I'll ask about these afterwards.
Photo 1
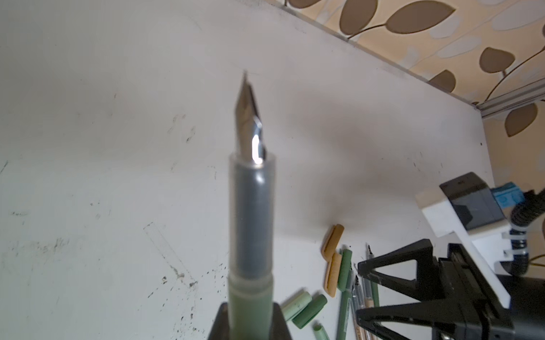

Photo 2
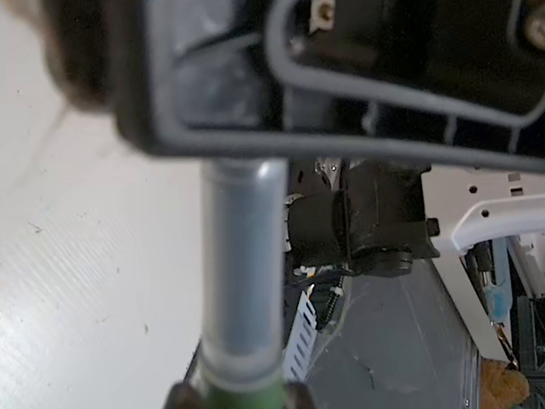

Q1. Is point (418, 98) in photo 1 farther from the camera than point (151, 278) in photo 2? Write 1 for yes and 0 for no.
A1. 1

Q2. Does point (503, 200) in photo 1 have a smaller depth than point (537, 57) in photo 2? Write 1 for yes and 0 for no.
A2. 0

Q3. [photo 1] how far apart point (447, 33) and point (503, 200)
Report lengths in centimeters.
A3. 48.8 centimetres.

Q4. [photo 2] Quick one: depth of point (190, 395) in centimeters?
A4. 9.2 centimetres.

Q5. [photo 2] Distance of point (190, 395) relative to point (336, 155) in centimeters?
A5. 4.8 centimetres.

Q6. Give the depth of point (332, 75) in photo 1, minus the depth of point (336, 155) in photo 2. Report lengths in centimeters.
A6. 41.7 centimetres.

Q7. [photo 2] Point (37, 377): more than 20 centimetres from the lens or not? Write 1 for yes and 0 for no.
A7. 1

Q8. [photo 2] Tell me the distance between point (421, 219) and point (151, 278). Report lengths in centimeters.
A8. 21.0 centimetres.

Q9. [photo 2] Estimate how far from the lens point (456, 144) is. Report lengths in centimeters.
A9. 7.5 centimetres.

